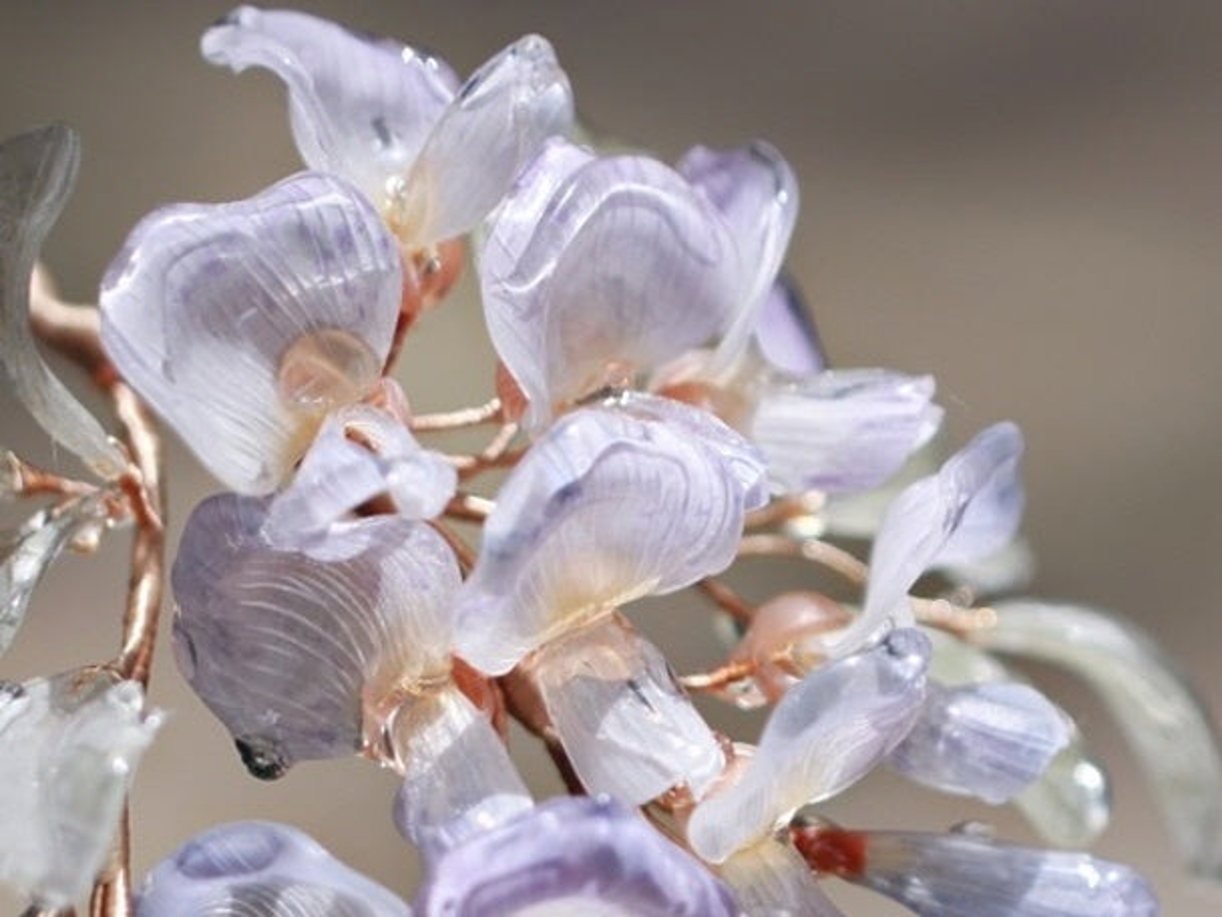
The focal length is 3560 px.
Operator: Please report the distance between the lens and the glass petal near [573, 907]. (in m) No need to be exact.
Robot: About 0.15 m.
